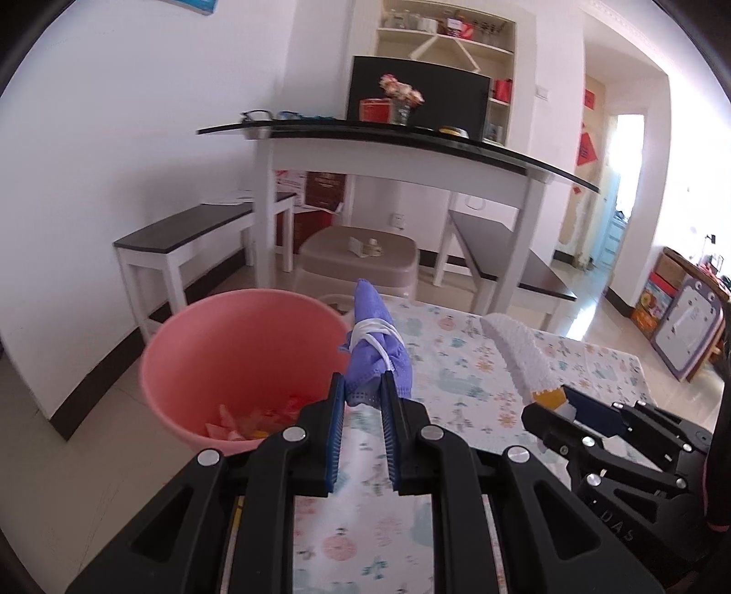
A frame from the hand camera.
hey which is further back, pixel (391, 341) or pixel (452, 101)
pixel (452, 101)
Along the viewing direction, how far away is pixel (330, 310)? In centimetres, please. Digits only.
32.1
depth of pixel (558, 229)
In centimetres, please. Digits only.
153.0
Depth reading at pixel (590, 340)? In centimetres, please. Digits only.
136.6
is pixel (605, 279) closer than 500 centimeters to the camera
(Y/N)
Y
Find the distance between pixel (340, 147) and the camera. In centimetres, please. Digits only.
50.9
